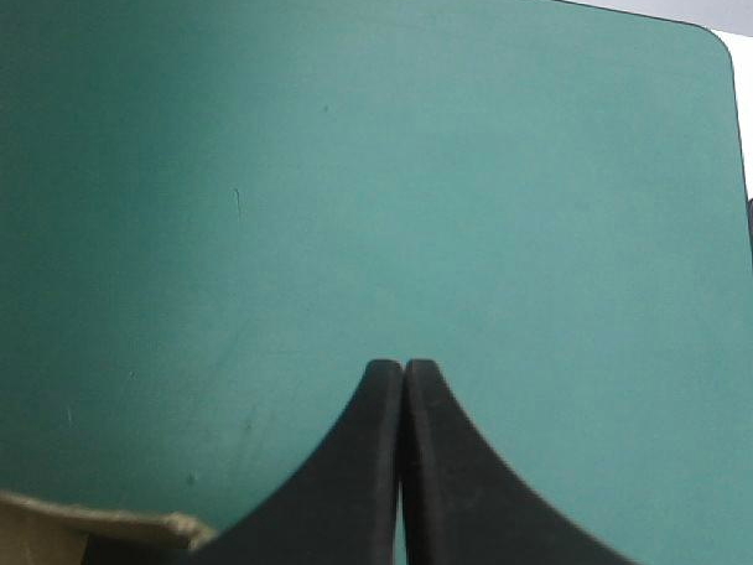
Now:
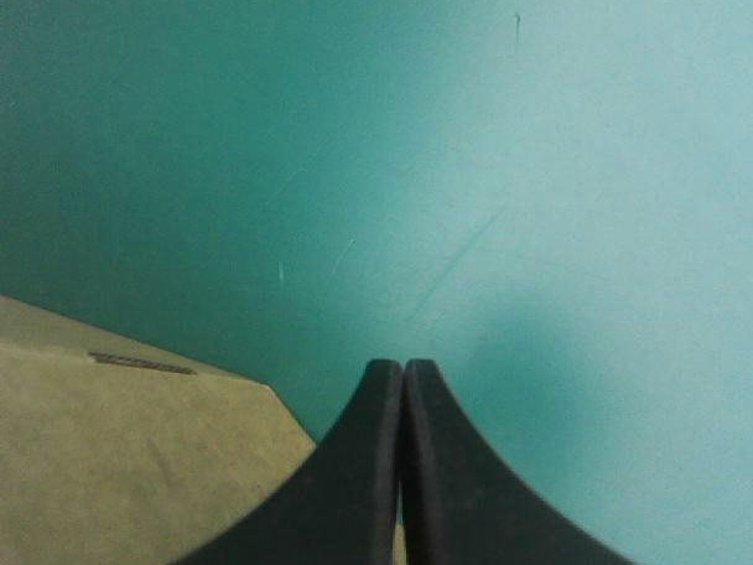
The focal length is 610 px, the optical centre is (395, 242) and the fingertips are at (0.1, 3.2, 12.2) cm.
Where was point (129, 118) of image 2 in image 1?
out of view
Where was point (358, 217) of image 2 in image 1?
[134, 353]
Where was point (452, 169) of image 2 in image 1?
[205, 300]
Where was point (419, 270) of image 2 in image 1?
[190, 382]
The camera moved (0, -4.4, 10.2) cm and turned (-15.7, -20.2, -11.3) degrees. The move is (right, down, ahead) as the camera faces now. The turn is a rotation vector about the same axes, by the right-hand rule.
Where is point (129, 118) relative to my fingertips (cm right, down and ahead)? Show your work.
Match in image 1: out of view, so can't triangulate
Estimated depth ≈ 30.6 cm
Right of the camera = (x − centre x) × depth ÷ focal length = (129 − 395) × 30.6 ÷ 610 = -13.3 cm
Down from the camera = (y − centre y) × depth ÷ focal length = (118 − 242) × 30.6 ÷ 610 = -6.2 cm
From the fingertips = (right, down, depth) − fingertips = (-13.3, -6.2, 30.6) − (0.1, 3.2, 12.2) = (-13.4, -9.4, 18.4) cm
Would the fingertips close on that exact spot? no
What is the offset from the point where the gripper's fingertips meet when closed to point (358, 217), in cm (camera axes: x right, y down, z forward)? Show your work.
Match in image 1: (134, 353)
Lens distortion: small
With the camera's turn undone = (134, 353) rotated by (15.7, 20.2, 11.3) degrees = (365, 153)
Shift in y = 153 − 217 = -64 px
Pixels from centre = 153 − 242 = -89 px
Depth = (focal length × move down − pixels from centre × move ahead) ÷ shift = (610 × (-4.4) − (-89) × 10.2) ÷ (-64) = (-2684 − (-907.8)) ÷ (-64) = -1776.2 ÷ (-64) = 27.8 cm
Right of the camera = (x − centre x) × depth ÷ focal length = (358 − 395) × 27.8 ÷ 610 = -1.7 cm
Down from the camera = (y − centre y) × depth ÷ focal length = (217 − 242) × 27.8 ÷ 610 = -1.1 cm
From the fingertips = (right, down, depth) − fingertips = (-1.7, -1.1, 27.8) − (0.1, 3.2, 12.2) = (-1.8, -4.3, 15.6) cm
Would the fingertips close on that exact spot? no
